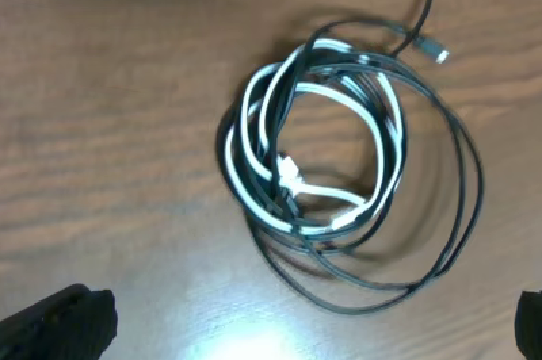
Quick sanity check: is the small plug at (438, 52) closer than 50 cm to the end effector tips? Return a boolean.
True

